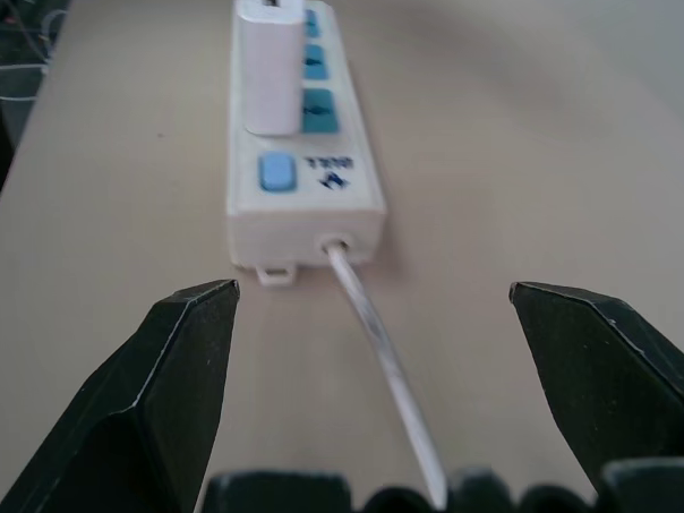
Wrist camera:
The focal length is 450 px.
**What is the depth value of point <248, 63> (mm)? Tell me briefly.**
Depth: 163 mm.

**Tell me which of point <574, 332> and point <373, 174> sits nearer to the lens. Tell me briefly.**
Point <574, 332> is in front.

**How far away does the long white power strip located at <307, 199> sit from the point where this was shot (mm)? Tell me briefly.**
That's 168 mm.

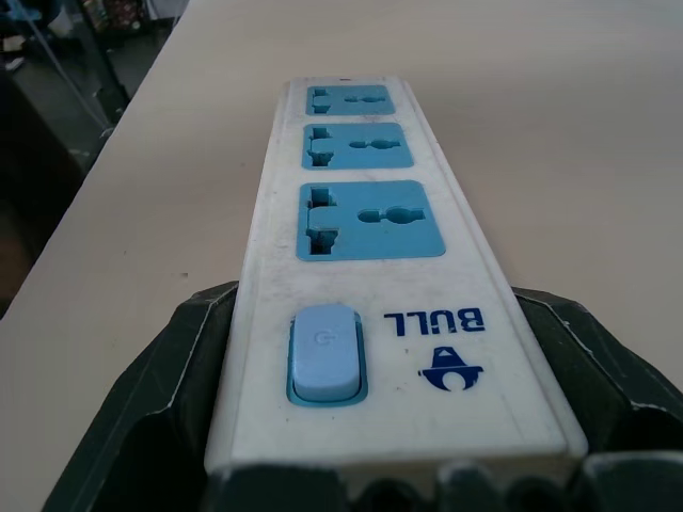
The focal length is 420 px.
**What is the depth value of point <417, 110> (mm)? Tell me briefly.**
Depth: 152 mm.

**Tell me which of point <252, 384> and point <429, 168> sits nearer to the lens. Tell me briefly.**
Point <252, 384> is in front.

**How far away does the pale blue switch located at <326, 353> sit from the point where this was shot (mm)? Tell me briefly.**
That's 67 mm.

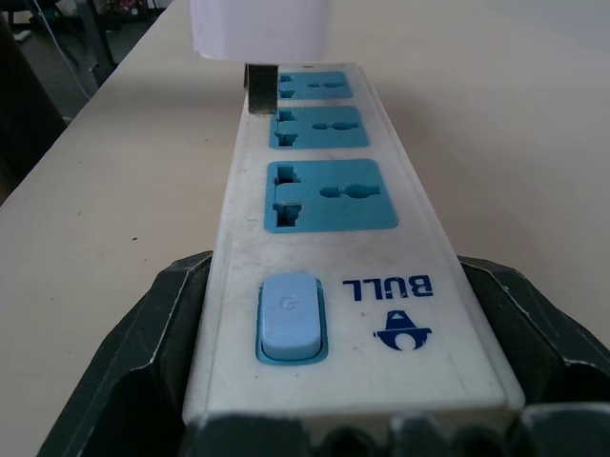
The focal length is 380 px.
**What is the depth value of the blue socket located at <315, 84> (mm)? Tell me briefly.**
Depth: 162 mm.

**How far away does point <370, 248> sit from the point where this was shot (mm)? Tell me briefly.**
That's 81 mm.

